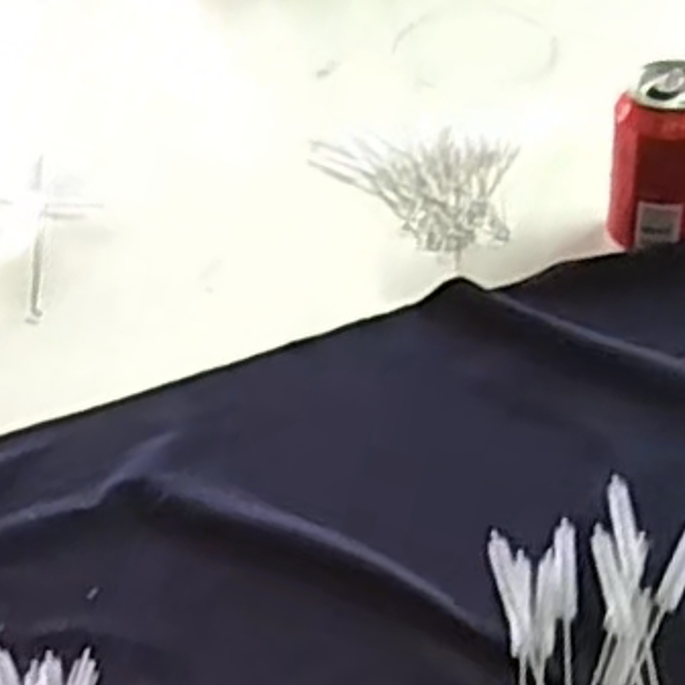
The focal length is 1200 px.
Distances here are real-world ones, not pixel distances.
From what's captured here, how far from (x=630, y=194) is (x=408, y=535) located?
0.872 ft

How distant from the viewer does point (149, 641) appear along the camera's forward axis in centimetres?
59.6

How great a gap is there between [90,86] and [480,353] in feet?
1.496

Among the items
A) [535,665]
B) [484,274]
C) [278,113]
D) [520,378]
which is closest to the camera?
[535,665]

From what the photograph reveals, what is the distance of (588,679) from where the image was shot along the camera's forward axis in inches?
21.90

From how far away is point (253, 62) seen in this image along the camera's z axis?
1.003 metres

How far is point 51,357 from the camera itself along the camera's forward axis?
29.23 inches

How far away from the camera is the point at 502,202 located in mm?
809

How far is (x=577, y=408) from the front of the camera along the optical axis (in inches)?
26.07

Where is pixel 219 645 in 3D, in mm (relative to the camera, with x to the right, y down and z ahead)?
(-61, 149, 591)

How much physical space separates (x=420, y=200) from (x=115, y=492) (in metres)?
0.304

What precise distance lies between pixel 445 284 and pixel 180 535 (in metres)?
0.238

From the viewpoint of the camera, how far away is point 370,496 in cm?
63.9

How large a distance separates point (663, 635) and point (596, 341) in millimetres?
195

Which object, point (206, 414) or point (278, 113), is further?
point (278, 113)

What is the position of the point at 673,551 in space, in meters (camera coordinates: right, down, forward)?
(0.162, 0.102, 0.601)

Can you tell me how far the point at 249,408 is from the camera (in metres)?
0.693

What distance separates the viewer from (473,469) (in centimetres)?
64.0

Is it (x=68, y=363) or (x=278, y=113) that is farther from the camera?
(x=278, y=113)

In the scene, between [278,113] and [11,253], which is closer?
[11,253]

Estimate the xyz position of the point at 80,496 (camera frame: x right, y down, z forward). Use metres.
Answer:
(-0.145, 0.085, 0.659)

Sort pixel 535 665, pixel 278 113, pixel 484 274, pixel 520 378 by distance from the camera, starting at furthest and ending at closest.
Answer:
pixel 278 113, pixel 484 274, pixel 520 378, pixel 535 665

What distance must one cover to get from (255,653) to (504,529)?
13.9 cm
